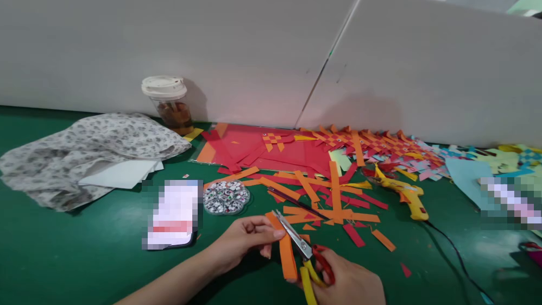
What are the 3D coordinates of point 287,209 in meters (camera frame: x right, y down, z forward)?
(0.033, 0.160, 0.357)

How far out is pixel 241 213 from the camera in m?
0.337

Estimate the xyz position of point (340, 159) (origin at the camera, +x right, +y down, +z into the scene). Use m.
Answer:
(0.201, 0.026, 0.502)

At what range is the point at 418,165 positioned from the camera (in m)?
0.540

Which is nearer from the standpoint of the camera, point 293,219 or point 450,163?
point 293,219

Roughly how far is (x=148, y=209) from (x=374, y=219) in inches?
18.27

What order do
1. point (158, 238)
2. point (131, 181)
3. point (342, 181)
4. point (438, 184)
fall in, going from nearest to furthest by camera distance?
point (158, 238) < point (131, 181) < point (342, 181) < point (438, 184)

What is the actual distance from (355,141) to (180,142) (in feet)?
1.680

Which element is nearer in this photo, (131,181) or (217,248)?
(217,248)

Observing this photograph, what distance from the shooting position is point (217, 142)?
1.578 feet

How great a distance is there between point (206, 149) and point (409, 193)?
0.526 m

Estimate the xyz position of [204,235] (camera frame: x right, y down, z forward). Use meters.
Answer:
(-0.121, 0.198, 0.300)

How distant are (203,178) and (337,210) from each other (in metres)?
0.315

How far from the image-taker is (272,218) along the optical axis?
246 mm

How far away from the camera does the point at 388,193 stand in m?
0.438

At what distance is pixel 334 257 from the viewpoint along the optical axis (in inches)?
9.61

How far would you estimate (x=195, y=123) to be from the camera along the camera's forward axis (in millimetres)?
544

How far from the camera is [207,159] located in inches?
16.82

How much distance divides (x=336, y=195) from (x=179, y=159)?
0.402 meters

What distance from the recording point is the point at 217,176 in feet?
1.304

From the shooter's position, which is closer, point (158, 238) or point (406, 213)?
point (158, 238)

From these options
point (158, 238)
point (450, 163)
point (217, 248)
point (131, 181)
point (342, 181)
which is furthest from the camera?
point (450, 163)

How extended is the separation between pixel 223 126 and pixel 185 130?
11.7 cm
